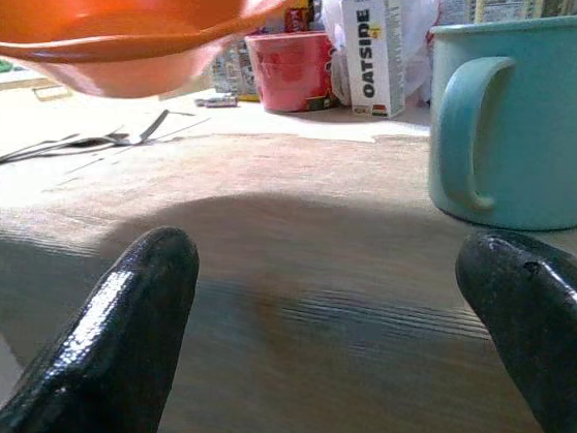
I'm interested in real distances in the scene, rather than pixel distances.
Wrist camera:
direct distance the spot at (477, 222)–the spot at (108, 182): 196 millimetres
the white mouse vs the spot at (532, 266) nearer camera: White mouse not visible
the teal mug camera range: 136 millimetres
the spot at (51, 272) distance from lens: 181 millimetres
